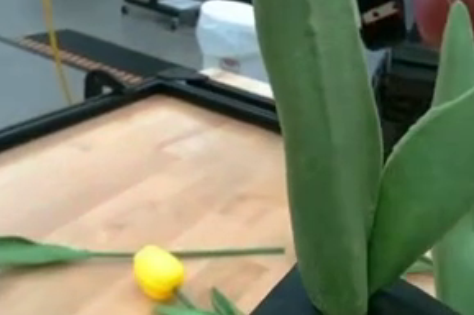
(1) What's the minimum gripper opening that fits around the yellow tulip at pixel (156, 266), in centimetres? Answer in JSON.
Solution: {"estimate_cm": 4.5}
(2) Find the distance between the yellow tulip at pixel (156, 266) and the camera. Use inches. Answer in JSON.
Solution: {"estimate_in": 16.9}
